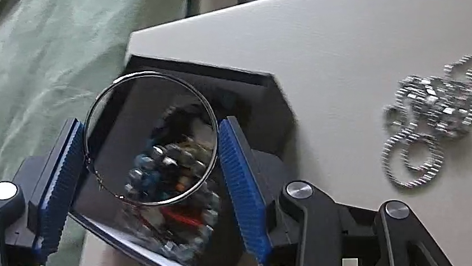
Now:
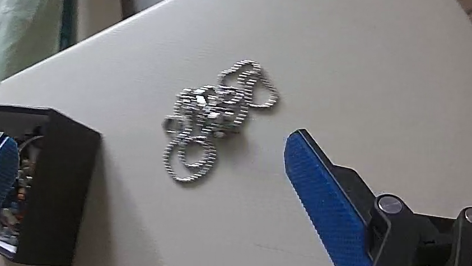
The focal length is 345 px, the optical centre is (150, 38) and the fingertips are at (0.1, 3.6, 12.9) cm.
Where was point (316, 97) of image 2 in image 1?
out of view
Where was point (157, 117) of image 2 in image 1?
[373, 103]
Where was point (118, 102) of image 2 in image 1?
[313, 78]
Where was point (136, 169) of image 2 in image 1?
[340, 164]
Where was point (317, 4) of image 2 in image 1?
out of view
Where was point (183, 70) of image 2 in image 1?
[391, 54]
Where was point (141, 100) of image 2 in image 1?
[343, 81]
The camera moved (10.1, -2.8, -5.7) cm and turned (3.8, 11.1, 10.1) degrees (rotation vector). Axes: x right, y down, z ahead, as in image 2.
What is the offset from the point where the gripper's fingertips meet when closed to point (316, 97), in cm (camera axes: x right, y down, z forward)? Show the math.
In image 1: out of view, so can't triangulate
Depth ≈ 19.6 cm
Right of the camera ≈ 10.4 cm
Down from the camera ≈ 3.7 cm
From the fingertips = (right, down, depth) - fingertips = (10.4, 3.7, 19.6) - (0.1, 3.6, 12.9) = (10.3, 0.1, 6.7) cm
Between the fingers? no
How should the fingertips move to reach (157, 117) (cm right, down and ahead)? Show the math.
In image 1: (373, 103)
Lens distortion: too large to triangulate
Depth ≈ 25.3 cm
Right of the camera = (x - centre x) × depth / focal length = (157 - 150) × 25.3 / 345 = 0.5 cm
Down from the camera = (y - centre y) × depth / focal length = (117 - 38) × 25.3 / 345 = 5.8 cm
From the fingertips = (right, down, depth) - fingertips = (0.5, 5.8, 25.3) - (0.1, 3.6, 12.9) = (0.4, 2.2, 12.4) cm
Between the fingers? no
